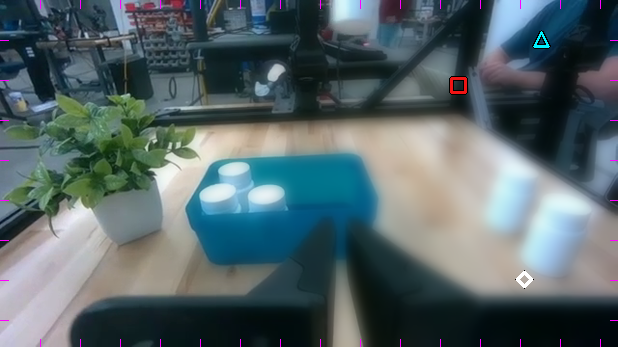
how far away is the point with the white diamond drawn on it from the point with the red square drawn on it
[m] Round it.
0.58 m or so.
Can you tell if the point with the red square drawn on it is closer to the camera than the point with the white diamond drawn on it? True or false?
false
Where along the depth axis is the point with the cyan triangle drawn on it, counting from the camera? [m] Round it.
Estimated at 1.16 m.
